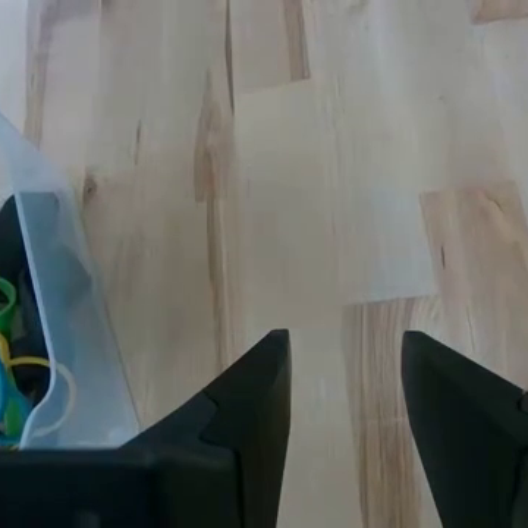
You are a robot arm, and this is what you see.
How far left/right must the TCP travel to sit in line with the bin near (74, 314)? Tell me briefly. -> That's 12.4 centimetres left.
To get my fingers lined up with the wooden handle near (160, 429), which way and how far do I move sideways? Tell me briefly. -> No wooden handle in view, so I can't say.
